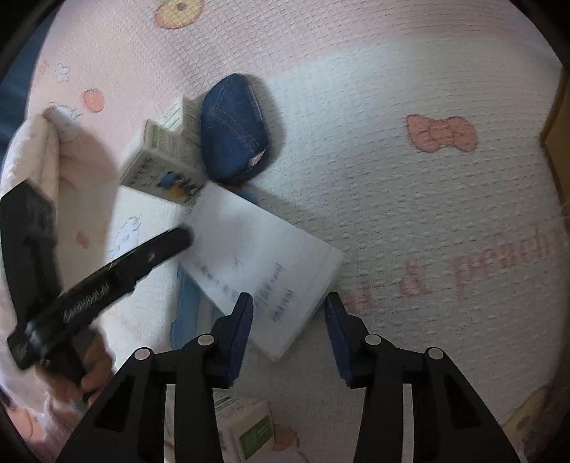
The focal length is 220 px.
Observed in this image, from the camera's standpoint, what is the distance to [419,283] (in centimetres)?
9.5

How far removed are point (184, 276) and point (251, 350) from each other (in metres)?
0.089

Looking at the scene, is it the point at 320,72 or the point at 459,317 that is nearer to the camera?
the point at 459,317

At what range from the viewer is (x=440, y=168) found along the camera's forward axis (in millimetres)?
99

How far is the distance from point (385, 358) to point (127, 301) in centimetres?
32.1

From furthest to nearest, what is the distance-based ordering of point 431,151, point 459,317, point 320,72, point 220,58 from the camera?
1. point 220,58
2. point 320,72
3. point 431,151
4. point 459,317

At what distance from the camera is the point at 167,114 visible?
7.68 inches

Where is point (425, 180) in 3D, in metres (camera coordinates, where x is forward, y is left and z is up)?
(0.103, -0.080, 0.035)

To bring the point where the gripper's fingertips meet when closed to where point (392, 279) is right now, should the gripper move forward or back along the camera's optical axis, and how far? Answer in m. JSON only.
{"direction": "back", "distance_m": 0.026}

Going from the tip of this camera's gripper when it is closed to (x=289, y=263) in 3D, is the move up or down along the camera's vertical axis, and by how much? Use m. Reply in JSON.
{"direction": "up", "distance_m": 0.024}

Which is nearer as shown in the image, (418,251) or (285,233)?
(418,251)

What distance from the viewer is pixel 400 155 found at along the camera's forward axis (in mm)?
114

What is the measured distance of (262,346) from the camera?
0.401 ft

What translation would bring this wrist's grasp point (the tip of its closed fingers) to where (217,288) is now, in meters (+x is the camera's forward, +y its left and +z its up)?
(0.016, 0.049, 0.003)

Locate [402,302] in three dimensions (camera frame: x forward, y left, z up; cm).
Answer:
(9.8, -6.0, -3.2)

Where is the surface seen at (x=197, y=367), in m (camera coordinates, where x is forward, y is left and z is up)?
(0.060, 0.029, -0.043)

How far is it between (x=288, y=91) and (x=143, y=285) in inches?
10.56

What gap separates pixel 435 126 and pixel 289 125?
11.3 centimetres

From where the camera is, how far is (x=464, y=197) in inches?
3.53

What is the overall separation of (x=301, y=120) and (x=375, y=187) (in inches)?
3.42

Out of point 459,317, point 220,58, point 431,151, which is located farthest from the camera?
point 220,58

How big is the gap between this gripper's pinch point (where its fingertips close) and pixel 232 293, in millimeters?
37

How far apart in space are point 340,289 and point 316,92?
6.37 inches

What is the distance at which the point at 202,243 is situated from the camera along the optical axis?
0.524 feet

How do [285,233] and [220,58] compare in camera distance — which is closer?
[285,233]

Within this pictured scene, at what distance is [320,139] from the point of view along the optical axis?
0.144 meters

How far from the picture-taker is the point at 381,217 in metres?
0.113
